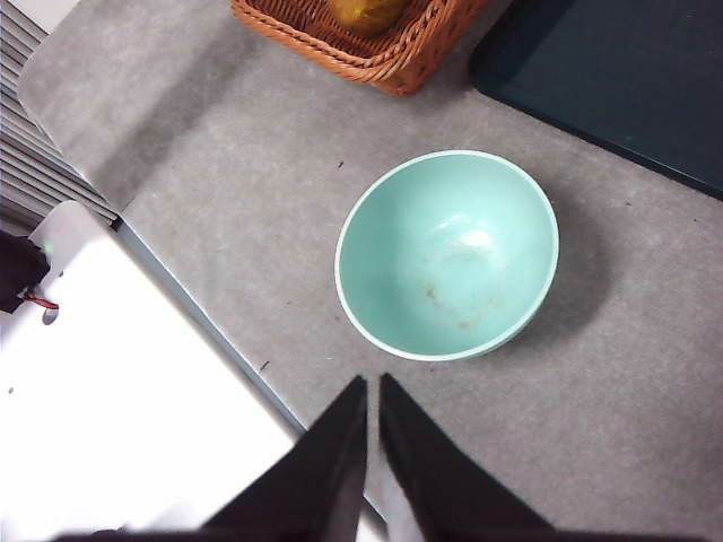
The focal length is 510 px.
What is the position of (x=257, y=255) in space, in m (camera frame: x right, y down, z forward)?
(-0.086, -0.010, 0.386)

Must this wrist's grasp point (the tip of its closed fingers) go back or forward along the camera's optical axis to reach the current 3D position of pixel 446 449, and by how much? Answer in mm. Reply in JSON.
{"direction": "back", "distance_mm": 37}

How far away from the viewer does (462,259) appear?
1.045 ft

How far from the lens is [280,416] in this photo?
0.33 m

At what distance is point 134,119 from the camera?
19.89 inches

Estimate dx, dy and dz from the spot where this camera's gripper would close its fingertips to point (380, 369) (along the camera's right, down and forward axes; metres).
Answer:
(0.005, 0.033, 0.195)

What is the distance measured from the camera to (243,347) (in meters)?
0.36

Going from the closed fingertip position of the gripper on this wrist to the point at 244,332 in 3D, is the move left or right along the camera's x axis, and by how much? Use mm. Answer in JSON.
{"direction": "left", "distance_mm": 91}

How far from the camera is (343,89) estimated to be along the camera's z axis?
414 mm

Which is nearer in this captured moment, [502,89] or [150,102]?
[502,89]

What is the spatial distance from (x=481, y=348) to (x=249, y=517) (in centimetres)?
18.5

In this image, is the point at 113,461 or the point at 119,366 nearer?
the point at 113,461

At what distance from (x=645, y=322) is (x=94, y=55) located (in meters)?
0.61

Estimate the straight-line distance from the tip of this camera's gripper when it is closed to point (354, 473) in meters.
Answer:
0.03

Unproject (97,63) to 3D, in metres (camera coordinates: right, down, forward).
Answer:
(-0.303, -0.229, 0.569)

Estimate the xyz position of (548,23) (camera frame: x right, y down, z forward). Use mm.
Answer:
(124, -172, 357)

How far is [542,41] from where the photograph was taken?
354 mm

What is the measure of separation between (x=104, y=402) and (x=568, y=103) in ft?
1.29

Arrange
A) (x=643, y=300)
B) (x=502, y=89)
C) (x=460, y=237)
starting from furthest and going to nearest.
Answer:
(x=502, y=89), (x=460, y=237), (x=643, y=300)

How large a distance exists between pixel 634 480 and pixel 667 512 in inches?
0.72

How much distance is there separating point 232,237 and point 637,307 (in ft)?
0.94

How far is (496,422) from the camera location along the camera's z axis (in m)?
0.28

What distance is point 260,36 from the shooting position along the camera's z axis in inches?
18.84

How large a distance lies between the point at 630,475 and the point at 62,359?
1.368ft

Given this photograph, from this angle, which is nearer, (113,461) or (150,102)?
(113,461)

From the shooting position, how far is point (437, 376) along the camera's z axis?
303mm

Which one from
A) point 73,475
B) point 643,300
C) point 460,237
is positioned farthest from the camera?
point 73,475
